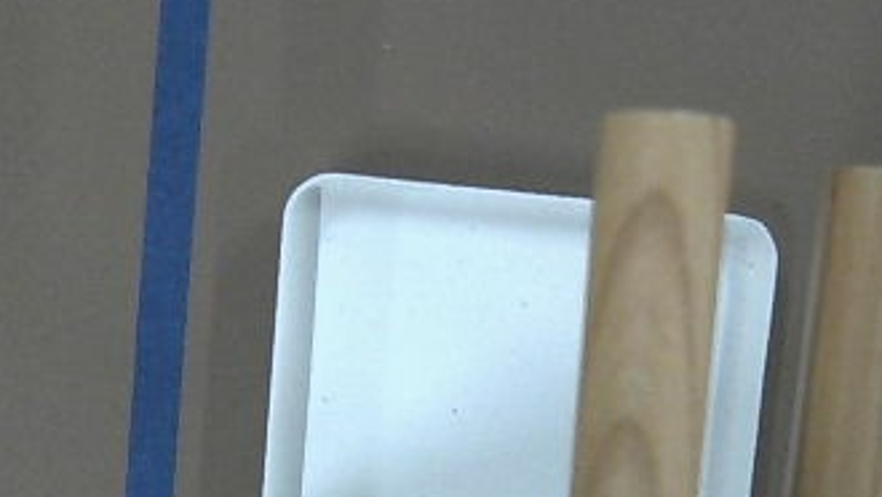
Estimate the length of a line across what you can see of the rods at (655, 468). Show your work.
True size: about 1.6 cm
Edges: (575, 461), (700, 472)
Apparent size = sqrt((700 - 575)^2 + (472 - 461)^2) = 125 px
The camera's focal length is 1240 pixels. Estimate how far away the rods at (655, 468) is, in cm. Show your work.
Distance = focal length * true size / apparent size = 1240 * 1.6 / 125 = 15.9 cm
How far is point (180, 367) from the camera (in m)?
0.26
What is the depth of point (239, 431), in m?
0.26
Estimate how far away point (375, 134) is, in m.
0.26
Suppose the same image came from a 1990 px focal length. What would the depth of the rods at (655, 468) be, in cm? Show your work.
Distance = focal length * true size / apparent size = 1990 * 1.6 / 125 = 25.5 cm
